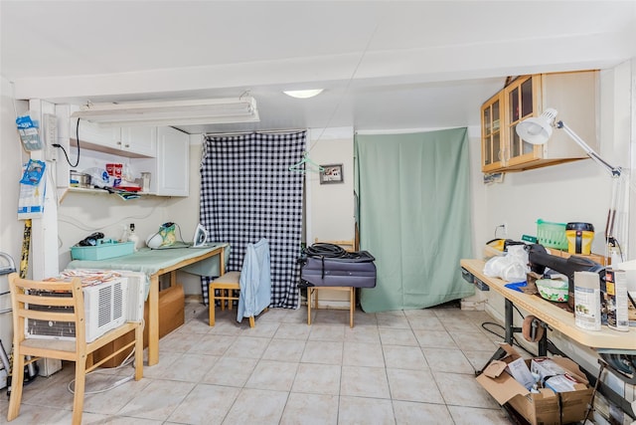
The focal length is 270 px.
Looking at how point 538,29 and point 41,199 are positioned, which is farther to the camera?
point 41,199

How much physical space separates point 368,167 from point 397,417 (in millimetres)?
2284

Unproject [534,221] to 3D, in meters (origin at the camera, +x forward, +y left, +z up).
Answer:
(2.24, -1.78, -0.07)

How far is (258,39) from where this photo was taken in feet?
4.76

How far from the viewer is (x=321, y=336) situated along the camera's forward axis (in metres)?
2.50

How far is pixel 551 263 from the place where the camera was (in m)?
1.42

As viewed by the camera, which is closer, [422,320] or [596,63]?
[596,63]

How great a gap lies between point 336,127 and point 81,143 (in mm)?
2335

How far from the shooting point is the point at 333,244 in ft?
9.82

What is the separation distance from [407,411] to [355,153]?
7.89 ft

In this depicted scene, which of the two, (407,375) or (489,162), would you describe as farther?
(489,162)

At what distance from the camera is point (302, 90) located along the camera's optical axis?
177 cm

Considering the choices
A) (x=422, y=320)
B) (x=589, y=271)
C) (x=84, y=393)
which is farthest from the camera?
(x=422, y=320)

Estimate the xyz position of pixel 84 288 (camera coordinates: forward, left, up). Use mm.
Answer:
(1593, 1366, -443)

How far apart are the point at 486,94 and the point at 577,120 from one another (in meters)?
0.74

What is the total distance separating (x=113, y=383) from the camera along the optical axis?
72.7 inches

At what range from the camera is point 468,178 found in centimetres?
302

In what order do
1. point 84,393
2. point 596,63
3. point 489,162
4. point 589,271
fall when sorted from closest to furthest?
point 589,271
point 596,63
point 84,393
point 489,162

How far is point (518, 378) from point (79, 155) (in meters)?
3.27

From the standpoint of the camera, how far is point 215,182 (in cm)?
322

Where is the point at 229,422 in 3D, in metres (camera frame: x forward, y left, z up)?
(1.52, 0.50, -1.18)

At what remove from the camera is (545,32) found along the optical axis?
1.41m

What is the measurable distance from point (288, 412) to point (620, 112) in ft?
8.21
